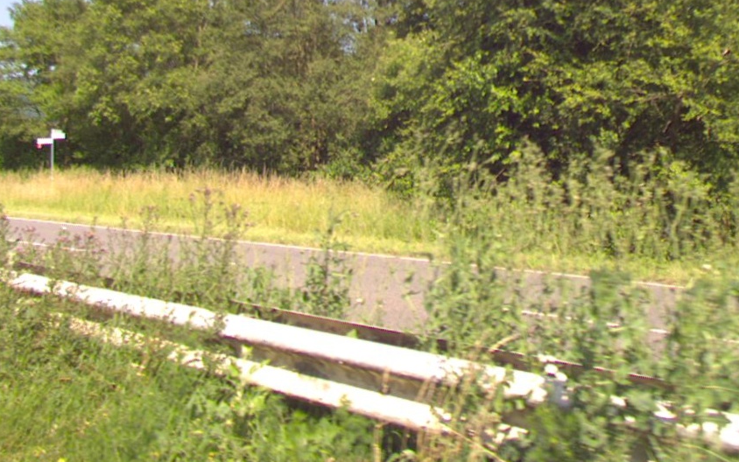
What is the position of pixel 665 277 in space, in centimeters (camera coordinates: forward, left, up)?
(1207, -409, -62)

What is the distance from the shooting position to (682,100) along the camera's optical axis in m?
13.7

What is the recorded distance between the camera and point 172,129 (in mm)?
43206

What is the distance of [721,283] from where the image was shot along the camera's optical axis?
11332 millimetres

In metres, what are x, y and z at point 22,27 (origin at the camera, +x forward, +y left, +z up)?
(48.64, 19.40, 11.04)

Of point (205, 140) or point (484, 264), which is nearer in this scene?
point (484, 264)

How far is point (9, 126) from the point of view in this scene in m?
53.4

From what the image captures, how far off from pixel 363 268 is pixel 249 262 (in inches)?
77.7

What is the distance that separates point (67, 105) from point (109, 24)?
6.75 metres

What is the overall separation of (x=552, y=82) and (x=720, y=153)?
3.12m

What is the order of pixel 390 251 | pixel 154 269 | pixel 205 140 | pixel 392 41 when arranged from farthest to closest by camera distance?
pixel 205 140, pixel 392 41, pixel 390 251, pixel 154 269

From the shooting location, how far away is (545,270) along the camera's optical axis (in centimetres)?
1314

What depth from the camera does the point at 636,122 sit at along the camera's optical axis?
16444 millimetres

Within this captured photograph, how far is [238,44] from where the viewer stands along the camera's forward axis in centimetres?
3842

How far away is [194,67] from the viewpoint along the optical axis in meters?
44.5

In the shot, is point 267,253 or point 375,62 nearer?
point 267,253

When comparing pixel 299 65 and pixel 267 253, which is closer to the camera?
pixel 267 253

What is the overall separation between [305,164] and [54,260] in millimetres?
24001

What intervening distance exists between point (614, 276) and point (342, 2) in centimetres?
2413

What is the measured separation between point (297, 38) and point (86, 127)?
55.0 ft

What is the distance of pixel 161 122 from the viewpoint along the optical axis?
4362cm

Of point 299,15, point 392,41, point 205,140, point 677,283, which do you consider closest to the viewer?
point 677,283

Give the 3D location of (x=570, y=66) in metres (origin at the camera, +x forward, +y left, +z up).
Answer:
(15.26, -3.59, 2.84)
